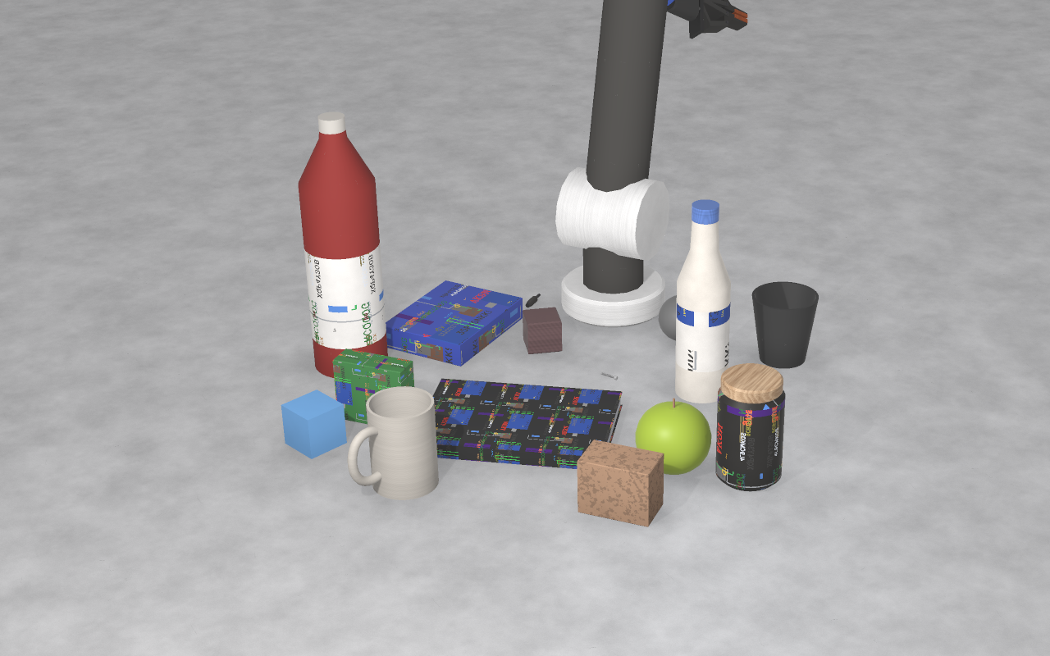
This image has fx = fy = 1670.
What's the camera depth reading for the bottle at pixel column 702, row 311 (feet)? Roughly is fine. Number only.
6
Which has more distance from the camera: the block at pixel column 542, row 330 or the mug at pixel column 399, row 444?
block
Looking at this photo, what's the depth of pixel column 545, row 215 (feet)? Roughly is fine. Number only.
8
Which is the far one, pixel column 467, row 314 or pixel column 937, row 79?
pixel column 937, row 79
What distance is there between the mug at pixel column 399, row 444 and the block at pixel column 542, row 330 (feet)? Roughly is fine. Number only.
1
For this photo, is pixel column 11, row 75 or pixel column 723, row 422 closer to the camera?
pixel column 723, row 422
